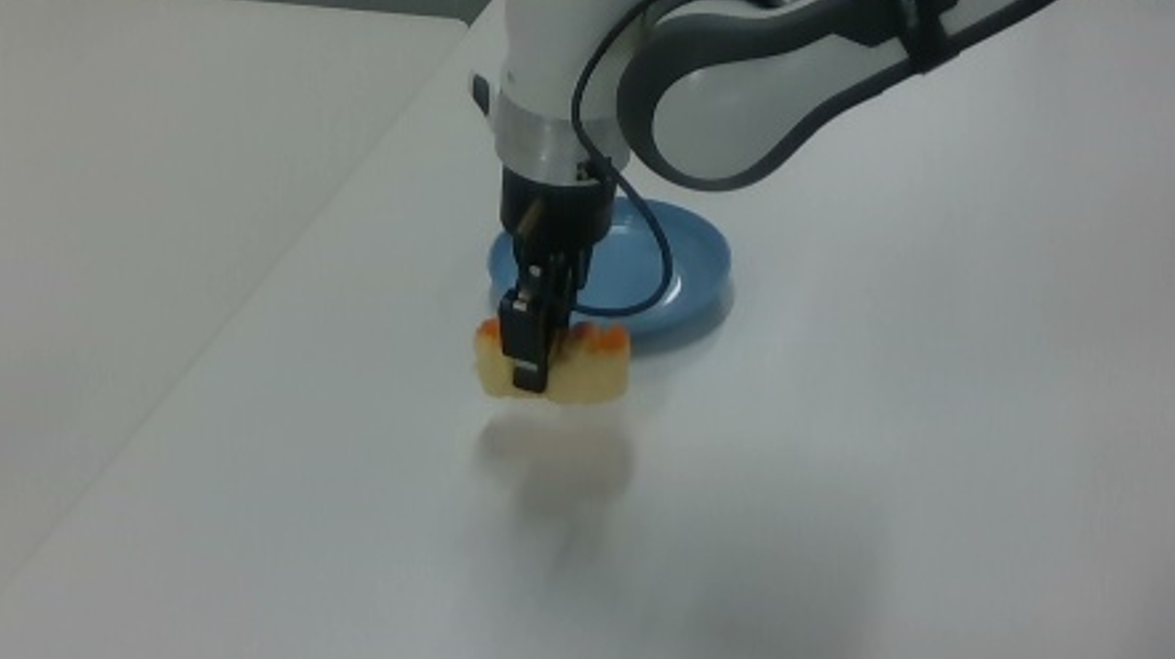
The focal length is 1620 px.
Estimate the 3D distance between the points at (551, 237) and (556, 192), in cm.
3.2
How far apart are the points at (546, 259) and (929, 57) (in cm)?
29.0
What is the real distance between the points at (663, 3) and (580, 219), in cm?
16.5
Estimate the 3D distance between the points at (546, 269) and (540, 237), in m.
0.024
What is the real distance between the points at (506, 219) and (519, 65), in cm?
11.5
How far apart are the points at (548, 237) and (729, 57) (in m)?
0.219
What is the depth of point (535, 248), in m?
1.039
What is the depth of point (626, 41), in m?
0.944
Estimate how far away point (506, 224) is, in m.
1.048
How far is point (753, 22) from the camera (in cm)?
84.8
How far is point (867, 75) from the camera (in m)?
0.841
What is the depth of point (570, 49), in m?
0.937
